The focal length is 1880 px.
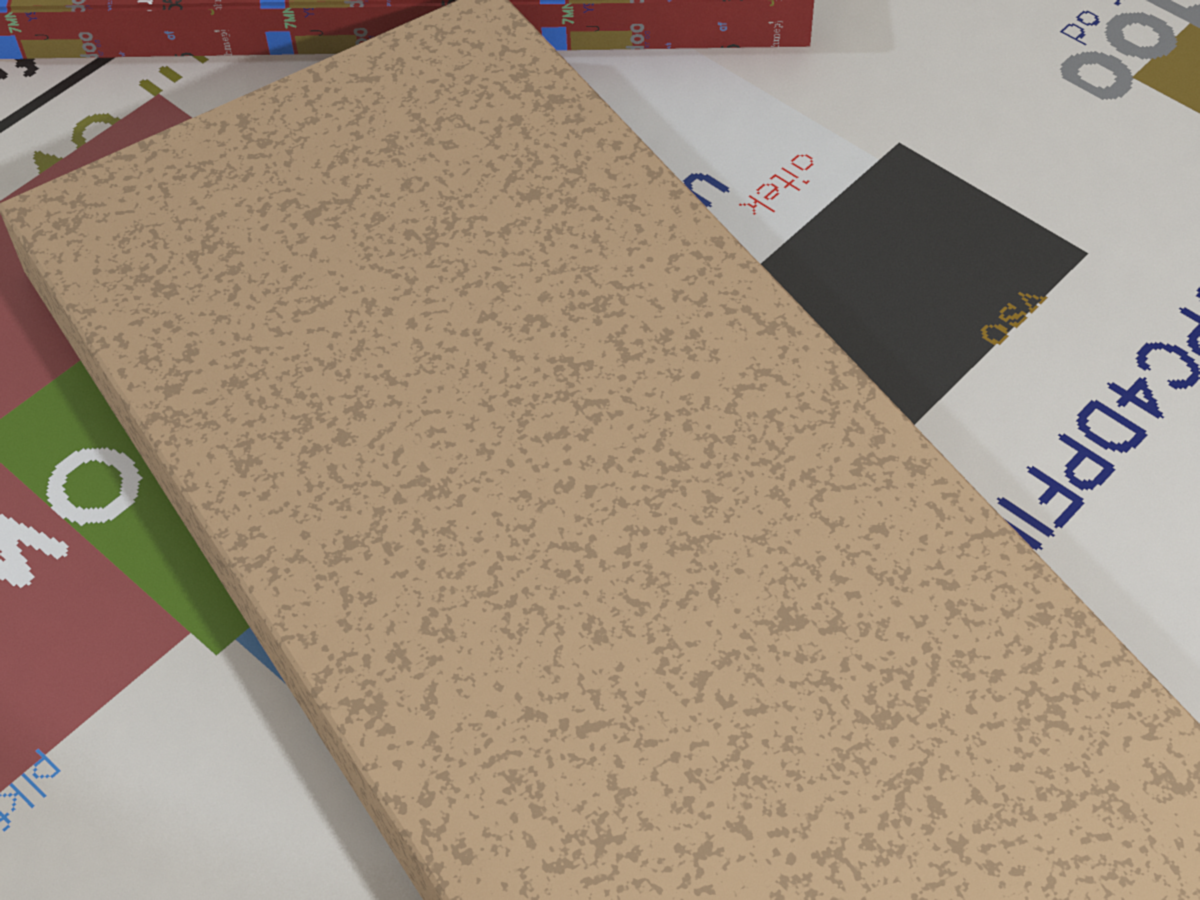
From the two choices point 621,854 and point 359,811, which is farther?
point 359,811

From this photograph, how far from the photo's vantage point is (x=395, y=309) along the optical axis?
364 millimetres

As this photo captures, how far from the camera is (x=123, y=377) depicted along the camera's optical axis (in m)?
0.356

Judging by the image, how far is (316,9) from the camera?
0.429 metres

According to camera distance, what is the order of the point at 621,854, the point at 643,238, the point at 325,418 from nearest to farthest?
the point at 621,854 → the point at 325,418 → the point at 643,238

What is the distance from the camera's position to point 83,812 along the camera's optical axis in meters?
0.327

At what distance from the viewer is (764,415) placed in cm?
34.7

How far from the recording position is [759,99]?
0.427 meters

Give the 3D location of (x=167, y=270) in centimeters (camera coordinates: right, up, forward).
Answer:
(-8.6, 3.5, 37.1)

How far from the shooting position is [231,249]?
1.228 ft

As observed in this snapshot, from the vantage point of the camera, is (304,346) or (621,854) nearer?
(621,854)

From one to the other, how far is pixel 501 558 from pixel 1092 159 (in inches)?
6.80

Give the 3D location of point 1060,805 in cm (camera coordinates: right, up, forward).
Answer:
(7.3, -5.7, 29.9)

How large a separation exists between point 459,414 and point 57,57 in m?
0.162

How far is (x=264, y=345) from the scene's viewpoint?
359mm

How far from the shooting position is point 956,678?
0.313 m

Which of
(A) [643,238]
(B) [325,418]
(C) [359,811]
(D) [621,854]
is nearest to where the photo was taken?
(D) [621,854]

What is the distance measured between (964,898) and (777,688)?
4.6cm

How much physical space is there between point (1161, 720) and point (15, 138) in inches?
10.96

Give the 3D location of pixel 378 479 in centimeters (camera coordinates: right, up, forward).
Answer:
(-4.0, -0.5, 34.0)

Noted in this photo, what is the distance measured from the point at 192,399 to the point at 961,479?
143 mm

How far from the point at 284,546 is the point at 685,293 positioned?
0.092m
